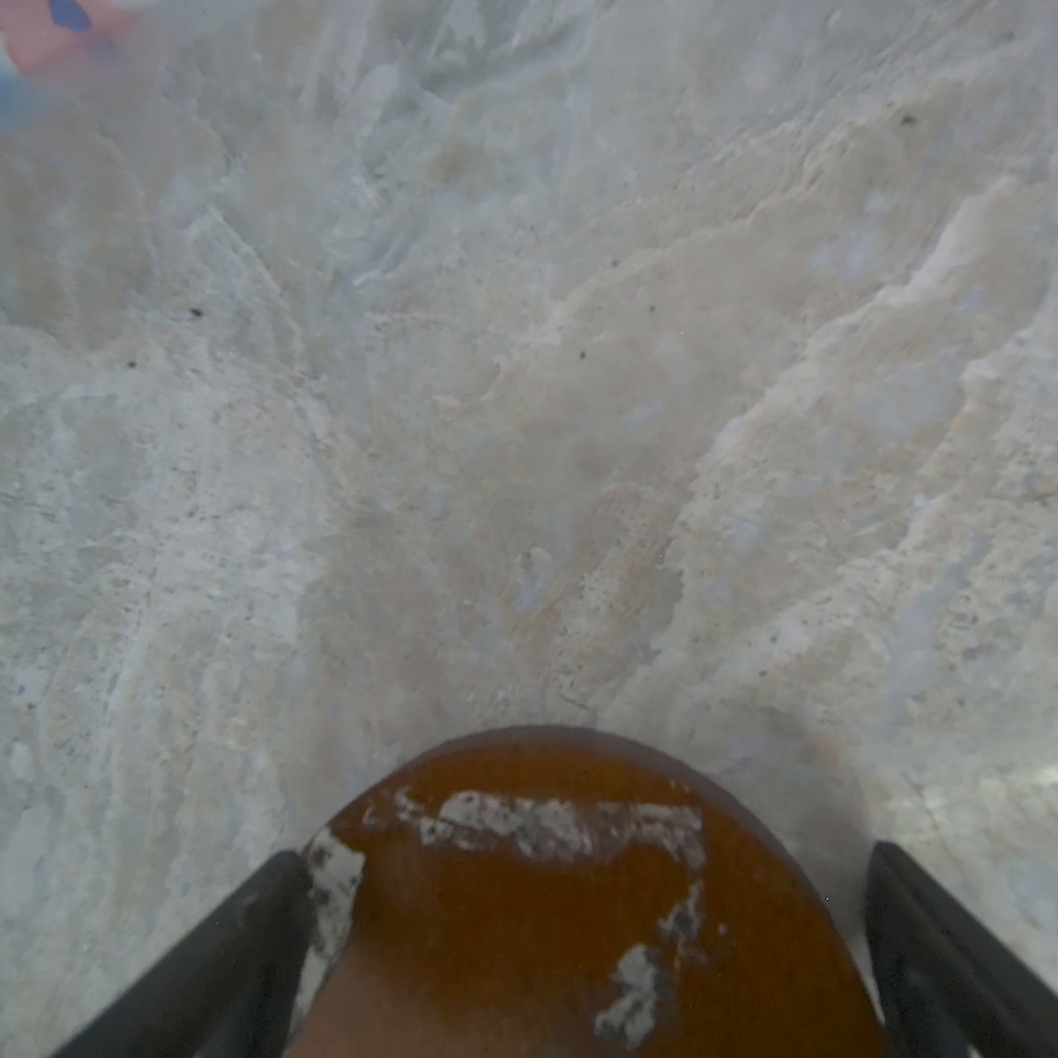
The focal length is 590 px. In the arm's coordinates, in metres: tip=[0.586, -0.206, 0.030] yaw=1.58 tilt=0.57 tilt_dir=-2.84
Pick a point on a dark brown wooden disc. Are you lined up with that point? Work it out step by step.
Dark brown wooden disc: pixel (569, 914)
Where the gripper would land: (570, 886)
Offset right in the image ≈ 0.002 m
Offset up in the image ≈ 0.003 m
Image right, in the arm's axes = (cos(yaw), sin(yaw)) = (cos(1.58), sin(1.58)) = (-0.009, 1.000)
Image up, in the arm's axes = (-sin(yaw), cos(yaw)) = (-1.000, -0.009)
Move = offset right × image right + offset up × image up = 0.002 × (-0.009, 1.000) + 0.003 × (-1.000, -0.009) = (-0.003, 0.002) m
Goal = tip + move = (0.586, -0.206) + (-0.003, 0.002) = (0.583, -0.204) m
Length of the move = √((-0.003)² + 0.002²) = 0.004 m
Lined up (within 0.02 m)? 0.004 < 0.02, so yes
